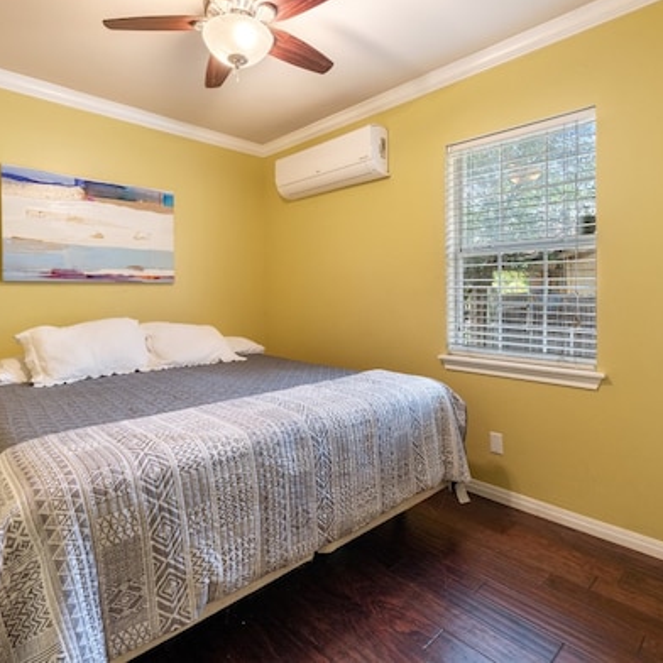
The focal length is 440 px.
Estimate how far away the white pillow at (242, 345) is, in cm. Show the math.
Endpoints: (228, 345), (264, 348)
Real span ~ 27.4 cm
Span in the image = sqrt((264 - 228)**2 + (348 - 345)**2) = 36 px
Distance = focal length * real span / span in the image = 440 * 27.4 / 36 = 334.9 cm
